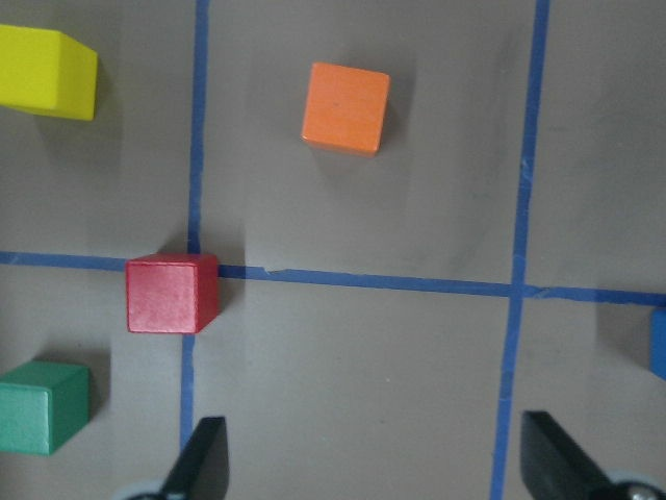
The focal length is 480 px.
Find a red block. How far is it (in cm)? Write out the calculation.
Pixel: (172, 286)
Opposite edges: (126, 293), (218, 293)
Size in pixels = 218 - 126 = 92 px
Physical size ≈ 6.4 cm
Distance from the camera = focal length * physical size / size in pixels = 480 * 6.4 / 92 = 33.4 cm
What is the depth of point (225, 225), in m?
0.36
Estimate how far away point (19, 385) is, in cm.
33.1
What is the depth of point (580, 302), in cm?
36.0
